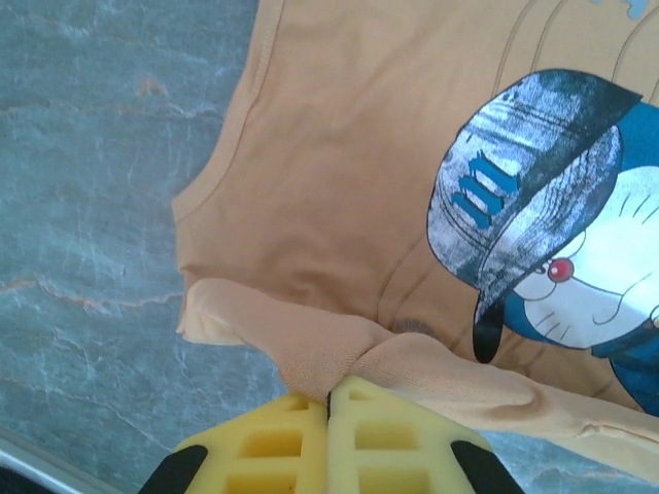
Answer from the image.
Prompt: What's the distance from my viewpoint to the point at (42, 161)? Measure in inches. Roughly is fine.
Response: The depth is 10 in.

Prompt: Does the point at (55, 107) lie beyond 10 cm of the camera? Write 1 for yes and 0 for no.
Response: 1

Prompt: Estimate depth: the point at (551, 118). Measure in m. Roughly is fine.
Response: The camera is 0.22 m from the point at (551, 118).

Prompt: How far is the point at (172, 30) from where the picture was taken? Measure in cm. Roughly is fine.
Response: Its depth is about 24 cm.

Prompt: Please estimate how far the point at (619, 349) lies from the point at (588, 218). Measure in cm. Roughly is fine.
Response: Roughly 8 cm.

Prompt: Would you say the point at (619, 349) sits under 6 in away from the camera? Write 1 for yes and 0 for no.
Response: 0

